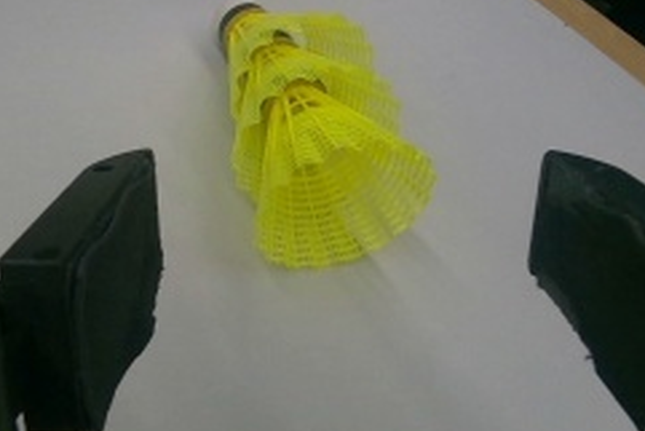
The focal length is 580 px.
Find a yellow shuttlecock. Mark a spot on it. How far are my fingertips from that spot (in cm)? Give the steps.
Where the fingertips would meet: at (342, 183), depth ≈ 11.2 cm
Yellow shuttlecock: at (333, 178), depth ≈ 22.7 cm
Forward = object depth - fingertip depth = 22.7 - 11.2 = 11.5 cm
Right of the fingertips ≈ 0.6 cm
Down from the fingertips ≈ 0.5 cm
Distance = sqrt(forward^2 + right^2 + down^2) = sqrt(11.5^2 + 0.6^2 + 0.5^2) = 11.5 cm
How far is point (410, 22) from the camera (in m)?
0.35
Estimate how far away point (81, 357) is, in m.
0.07
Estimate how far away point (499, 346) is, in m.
0.21
